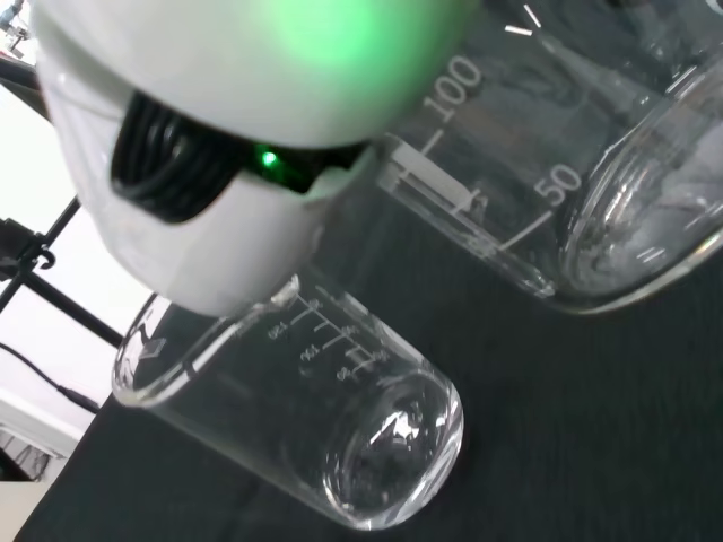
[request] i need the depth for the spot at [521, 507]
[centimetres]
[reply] 19.9 centimetres
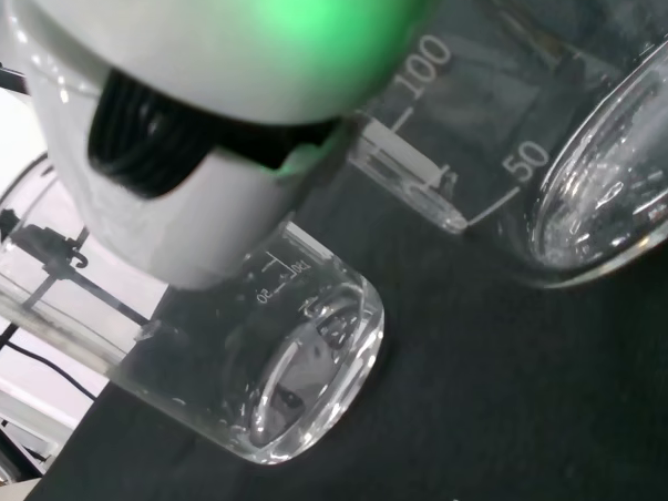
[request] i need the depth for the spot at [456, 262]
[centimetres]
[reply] 18.2 centimetres
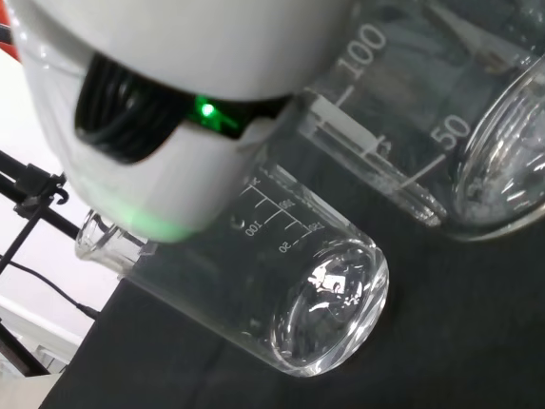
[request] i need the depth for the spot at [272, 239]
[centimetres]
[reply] 23.0 centimetres
